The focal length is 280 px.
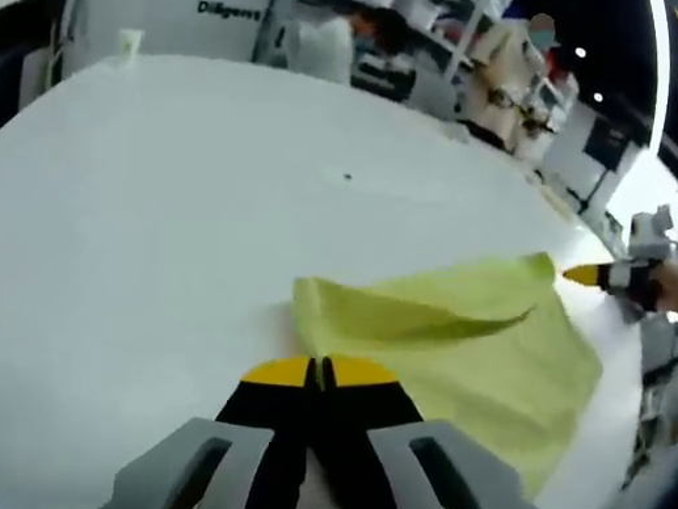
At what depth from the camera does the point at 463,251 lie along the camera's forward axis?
0.305m

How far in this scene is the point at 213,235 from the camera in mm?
186

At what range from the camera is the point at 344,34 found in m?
0.978

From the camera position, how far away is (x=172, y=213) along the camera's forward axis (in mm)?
184

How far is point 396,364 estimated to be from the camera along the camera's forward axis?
0.526 ft

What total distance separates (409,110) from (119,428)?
106.8 cm

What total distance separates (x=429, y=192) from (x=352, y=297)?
0.904 ft

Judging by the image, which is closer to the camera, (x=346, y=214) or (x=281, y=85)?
(x=346, y=214)

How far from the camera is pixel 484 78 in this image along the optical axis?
1133mm

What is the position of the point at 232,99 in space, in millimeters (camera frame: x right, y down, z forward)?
(-177, -262, 397)

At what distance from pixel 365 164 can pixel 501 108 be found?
134.5 centimetres

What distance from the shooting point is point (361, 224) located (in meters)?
0.262

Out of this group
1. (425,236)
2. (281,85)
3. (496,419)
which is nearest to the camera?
(496,419)

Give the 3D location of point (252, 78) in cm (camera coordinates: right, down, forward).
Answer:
(-19.8, -41.2, 53.9)

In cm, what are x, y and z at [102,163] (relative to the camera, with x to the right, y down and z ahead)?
(-22.4, -8.4, 18.6)

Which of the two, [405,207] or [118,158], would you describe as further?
[405,207]

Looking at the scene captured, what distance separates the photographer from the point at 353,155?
378 millimetres

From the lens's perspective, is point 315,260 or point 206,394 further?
point 315,260

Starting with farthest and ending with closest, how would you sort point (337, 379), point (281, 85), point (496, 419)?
point (281, 85) > point (496, 419) > point (337, 379)

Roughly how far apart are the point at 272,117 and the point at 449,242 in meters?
0.311

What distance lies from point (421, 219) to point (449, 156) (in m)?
0.380

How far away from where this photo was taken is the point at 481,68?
1116mm

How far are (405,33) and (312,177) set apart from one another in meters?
1.279
